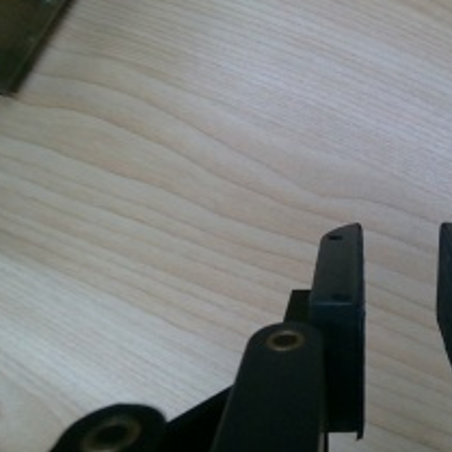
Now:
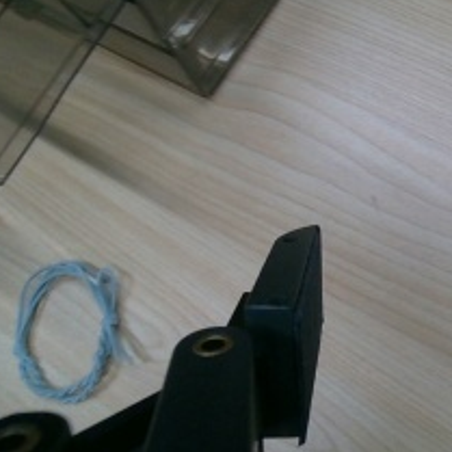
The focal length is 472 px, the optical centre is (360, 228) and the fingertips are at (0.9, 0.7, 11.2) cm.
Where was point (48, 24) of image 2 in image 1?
out of view
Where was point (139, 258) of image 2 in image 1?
out of view
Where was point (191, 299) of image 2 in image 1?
[1, 345]
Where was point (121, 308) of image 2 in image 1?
out of view
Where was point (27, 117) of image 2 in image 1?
out of view
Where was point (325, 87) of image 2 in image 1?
[153, 73]
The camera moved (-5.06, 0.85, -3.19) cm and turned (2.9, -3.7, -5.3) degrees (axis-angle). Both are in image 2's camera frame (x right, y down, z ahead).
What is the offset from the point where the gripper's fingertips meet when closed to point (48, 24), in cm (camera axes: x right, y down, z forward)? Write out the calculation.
Same point in image 1: out of view, so can't triangulate
Estimated depth ≈ 15.5 cm
Right of the camera ≈ -10.4 cm
Down from the camera ≈ -6.8 cm
Offset = (right, down, depth) - fingertips = (-10.4, -6.8, 15.5) - (0.9, 0.7, 11.2) = (-11.3, -7.5, 4.3) cm
Is that point where the fingertips would close? no
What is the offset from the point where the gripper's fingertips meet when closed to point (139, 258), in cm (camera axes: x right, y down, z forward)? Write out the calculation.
Same point in image 1: out of view, so can't triangulate
Estimated depth ≈ 22.1 cm
Right of the camera = (x - centre x) × depth / focal length = (139 - 360) × 22.1 / 472 = -10.3 cm
Down from the camera = (y - centre y) × depth / focal length = (258 - 228) × 22.1 / 472 = 1.4 cm
Offset = (right, down, depth) - fingertips = (-10.3, 1.4, 22.1) - (0.9, 0.7, 11.2) = (-11.2, 0.7, 10.9) cm
Is that point where the fingertips would close? no
